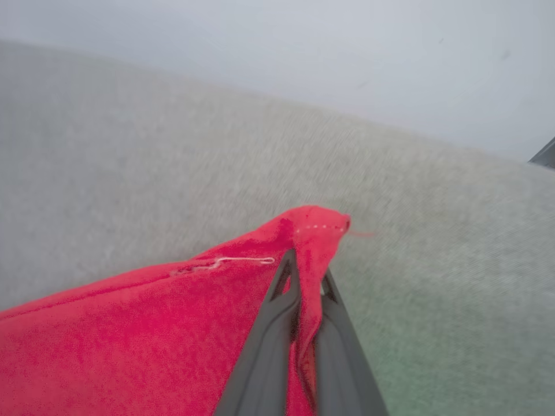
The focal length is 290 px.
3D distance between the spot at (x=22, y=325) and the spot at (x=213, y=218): 0.105 m
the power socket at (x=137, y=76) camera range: no power socket visible
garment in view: yes
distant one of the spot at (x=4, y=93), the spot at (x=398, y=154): the spot at (x=4, y=93)
